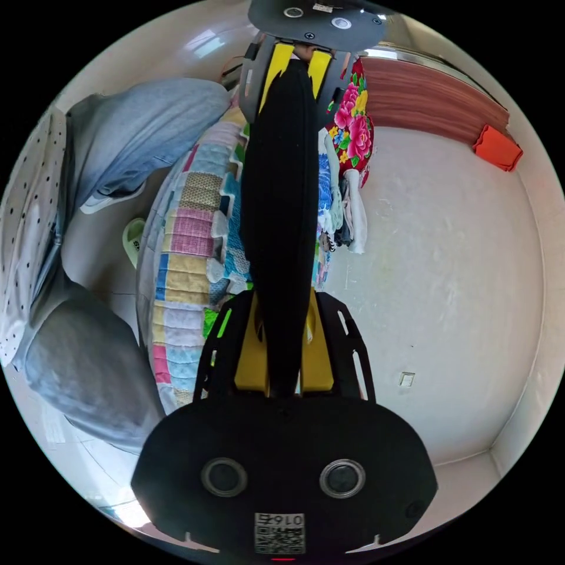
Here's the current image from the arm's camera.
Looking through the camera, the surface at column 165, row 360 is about 24 centimeters away.
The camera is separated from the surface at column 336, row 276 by 126 centimeters.
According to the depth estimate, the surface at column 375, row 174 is 110 centimeters from the camera.
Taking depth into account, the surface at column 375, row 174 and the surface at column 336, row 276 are 97 centimeters apart.
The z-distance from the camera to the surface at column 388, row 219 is 108 centimeters.
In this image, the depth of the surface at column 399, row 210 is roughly 104 centimeters.
